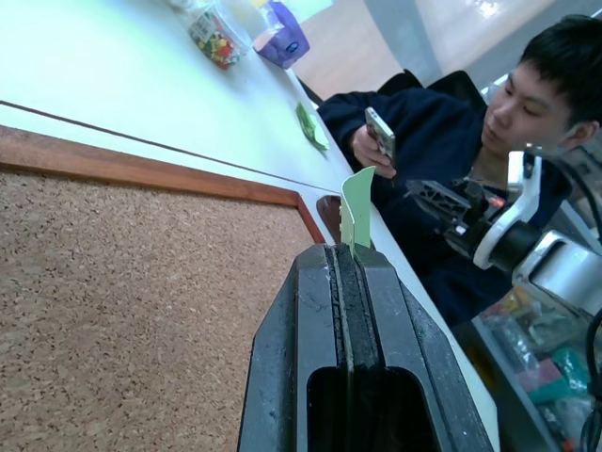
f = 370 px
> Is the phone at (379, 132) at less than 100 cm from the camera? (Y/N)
Y
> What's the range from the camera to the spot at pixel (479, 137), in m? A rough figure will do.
From where the picture was taken, the spot at pixel (479, 137) is about 0.79 m away.
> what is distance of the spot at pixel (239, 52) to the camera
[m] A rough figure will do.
In camera coordinates, the spot at pixel (239, 52) has a depth of 0.38 m.
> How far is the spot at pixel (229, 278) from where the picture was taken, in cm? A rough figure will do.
In camera coordinates, the spot at pixel (229, 278) has a depth of 20 cm.
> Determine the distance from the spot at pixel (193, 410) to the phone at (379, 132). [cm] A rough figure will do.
A straight line from the spot at pixel (193, 410) to the phone at (379, 132) would be 63 cm long.
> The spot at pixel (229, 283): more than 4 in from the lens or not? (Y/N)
Y
